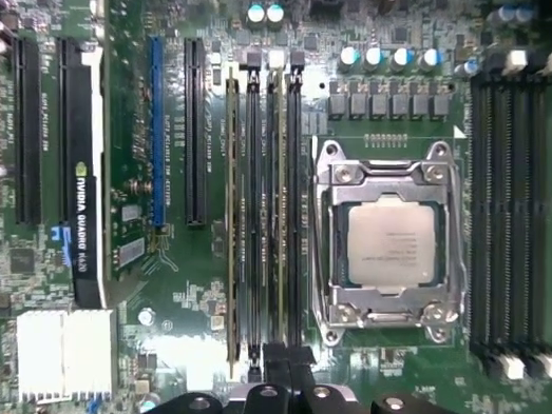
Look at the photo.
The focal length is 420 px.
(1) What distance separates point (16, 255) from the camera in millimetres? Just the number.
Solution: 201
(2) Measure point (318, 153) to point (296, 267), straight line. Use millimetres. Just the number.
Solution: 58
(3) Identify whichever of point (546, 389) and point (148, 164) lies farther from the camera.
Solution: point (546, 389)
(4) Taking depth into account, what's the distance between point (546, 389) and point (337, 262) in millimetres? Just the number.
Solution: 130
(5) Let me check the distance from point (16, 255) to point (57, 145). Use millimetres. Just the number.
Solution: 58
